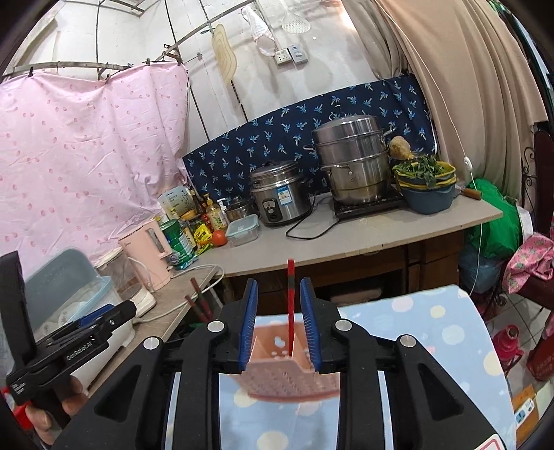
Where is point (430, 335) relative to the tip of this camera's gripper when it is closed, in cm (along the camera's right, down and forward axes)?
(27.6, 15.2, 15.5)

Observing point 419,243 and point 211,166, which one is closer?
point 419,243

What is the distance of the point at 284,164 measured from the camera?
89.7 centimetres

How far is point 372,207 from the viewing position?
29.11 inches

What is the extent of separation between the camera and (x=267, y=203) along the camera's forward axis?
0.91m

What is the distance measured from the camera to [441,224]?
20.87 inches

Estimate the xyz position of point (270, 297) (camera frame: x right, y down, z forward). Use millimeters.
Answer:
(-34, 278, 893)

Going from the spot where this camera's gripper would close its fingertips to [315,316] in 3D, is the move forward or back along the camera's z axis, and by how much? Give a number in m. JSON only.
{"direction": "back", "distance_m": 0.045}

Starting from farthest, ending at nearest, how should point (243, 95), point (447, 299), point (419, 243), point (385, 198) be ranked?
point (243, 95)
point (385, 198)
point (419, 243)
point (447, 299)

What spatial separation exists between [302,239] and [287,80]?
0.92 metres

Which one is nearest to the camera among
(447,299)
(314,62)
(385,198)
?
(447,299)

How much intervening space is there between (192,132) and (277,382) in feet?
4.66

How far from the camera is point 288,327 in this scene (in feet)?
0.93

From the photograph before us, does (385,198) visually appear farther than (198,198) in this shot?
No

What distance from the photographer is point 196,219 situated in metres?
1.07

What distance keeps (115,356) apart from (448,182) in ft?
3.69

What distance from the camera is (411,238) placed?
1.782 ft

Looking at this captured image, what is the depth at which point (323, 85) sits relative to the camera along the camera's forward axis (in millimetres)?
973

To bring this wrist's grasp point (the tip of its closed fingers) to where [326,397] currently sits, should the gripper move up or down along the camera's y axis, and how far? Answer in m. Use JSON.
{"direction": "down", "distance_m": 0.232}

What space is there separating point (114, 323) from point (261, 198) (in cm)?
81.7

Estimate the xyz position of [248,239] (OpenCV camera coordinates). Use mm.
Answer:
(-128, 29, 912)

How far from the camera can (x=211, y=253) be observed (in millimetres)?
954

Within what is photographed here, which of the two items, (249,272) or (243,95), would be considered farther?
(243,95)

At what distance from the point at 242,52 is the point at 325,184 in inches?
38.47

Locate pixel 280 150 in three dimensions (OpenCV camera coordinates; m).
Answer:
(0.011, -0.436, 1.083)

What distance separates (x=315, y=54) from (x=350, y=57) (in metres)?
0.20

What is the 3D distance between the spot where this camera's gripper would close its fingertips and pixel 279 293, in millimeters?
778
